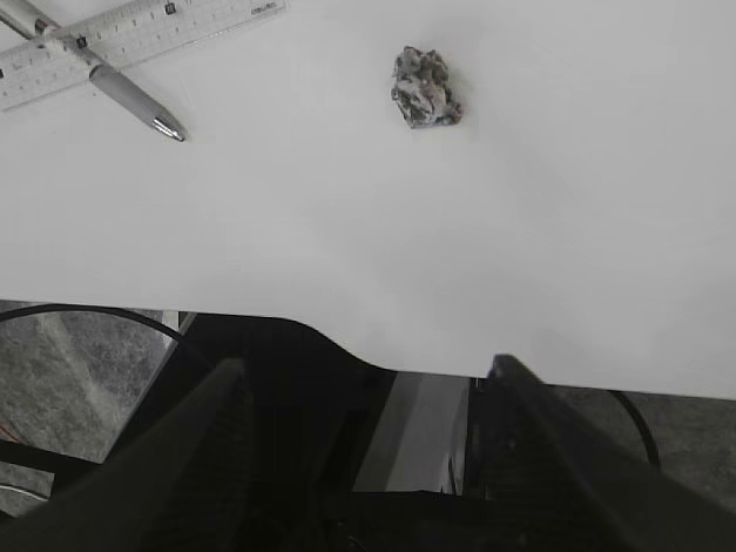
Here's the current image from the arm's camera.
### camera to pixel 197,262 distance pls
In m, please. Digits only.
0.314

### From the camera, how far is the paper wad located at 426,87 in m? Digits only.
0.240

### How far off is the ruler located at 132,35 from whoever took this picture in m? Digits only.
0.287

